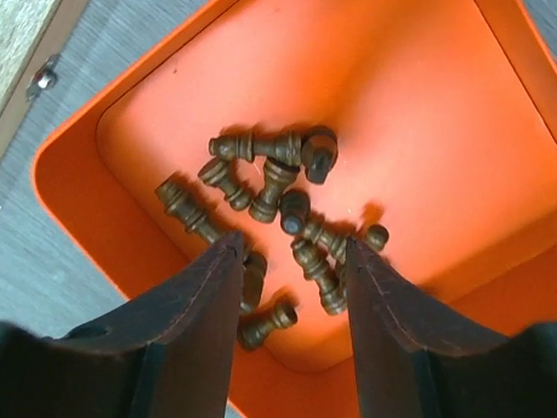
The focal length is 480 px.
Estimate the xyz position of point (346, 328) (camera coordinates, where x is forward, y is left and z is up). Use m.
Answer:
(0.261, -0.037, -0.065)

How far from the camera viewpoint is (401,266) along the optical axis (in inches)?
9.60

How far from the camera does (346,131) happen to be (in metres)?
0.220

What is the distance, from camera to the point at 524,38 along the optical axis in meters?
0.156

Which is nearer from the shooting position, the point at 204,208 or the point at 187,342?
the point at 187,342

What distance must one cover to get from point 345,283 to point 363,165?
5.9 cm

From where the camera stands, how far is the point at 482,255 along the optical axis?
23.7cm

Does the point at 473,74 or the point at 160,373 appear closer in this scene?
the point at 160,373

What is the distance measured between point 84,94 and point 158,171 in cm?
5.0

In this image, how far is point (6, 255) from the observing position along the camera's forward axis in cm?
26.9

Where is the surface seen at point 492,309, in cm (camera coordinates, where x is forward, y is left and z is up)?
(22.5, -10.2, -4.8)

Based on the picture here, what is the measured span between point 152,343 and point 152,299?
0.092 ft

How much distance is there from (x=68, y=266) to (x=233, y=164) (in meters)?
0.113

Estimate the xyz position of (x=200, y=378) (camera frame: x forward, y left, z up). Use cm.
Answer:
(8.8, 1.4, -3.1)

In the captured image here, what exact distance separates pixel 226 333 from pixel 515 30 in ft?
0.468

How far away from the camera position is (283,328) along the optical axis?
0.817 feet

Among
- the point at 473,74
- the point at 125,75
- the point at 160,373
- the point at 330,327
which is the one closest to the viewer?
the point at 160,373

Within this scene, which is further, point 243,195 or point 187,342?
point 243,195

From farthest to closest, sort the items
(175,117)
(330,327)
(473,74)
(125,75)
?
(330,327) > (175,117) > (473,74) > (125,75)

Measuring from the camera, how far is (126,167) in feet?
0.780

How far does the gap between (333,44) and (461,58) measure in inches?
2.24

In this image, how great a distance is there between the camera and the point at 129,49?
0.713 feet

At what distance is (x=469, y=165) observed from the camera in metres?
0.220
